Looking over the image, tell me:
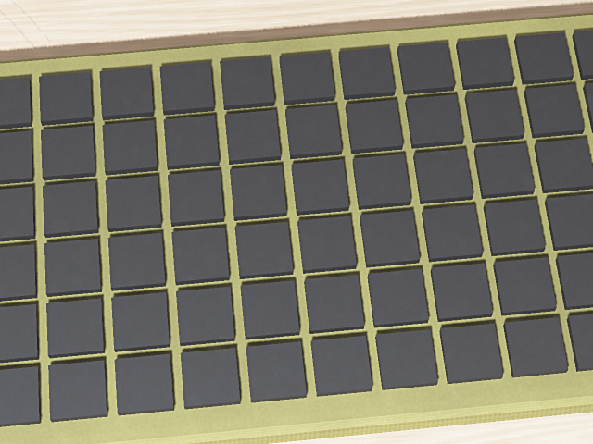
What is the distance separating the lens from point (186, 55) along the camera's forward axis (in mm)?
428

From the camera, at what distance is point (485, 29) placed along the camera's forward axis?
0.433 meters

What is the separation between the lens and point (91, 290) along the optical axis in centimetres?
39.5

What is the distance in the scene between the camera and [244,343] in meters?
0.391

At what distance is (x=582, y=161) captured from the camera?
0.412 metres

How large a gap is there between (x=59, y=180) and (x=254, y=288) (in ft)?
0.230

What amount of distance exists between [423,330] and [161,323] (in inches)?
3.01

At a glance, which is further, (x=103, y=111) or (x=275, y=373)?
(x=103, y=111)

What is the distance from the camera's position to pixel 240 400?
1.261 ft

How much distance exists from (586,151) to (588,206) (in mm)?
19

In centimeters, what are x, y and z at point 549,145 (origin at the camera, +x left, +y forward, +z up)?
(-7.8, 41.4, 2.4)

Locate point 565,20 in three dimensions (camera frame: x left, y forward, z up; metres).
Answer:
(-0.087, 0.435, 0.065)

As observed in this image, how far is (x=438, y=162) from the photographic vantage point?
0.411 m

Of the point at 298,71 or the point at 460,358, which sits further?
the point at 298,71

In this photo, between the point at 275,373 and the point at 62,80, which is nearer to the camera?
the point at 275,373

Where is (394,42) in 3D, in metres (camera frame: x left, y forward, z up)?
(-0.031, 0.431, 0.058)

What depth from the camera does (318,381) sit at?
0.384 meters

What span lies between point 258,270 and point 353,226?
33mm

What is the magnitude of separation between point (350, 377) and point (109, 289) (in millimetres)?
76

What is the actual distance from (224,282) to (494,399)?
8.6 cm

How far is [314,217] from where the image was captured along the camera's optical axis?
1.334 ft
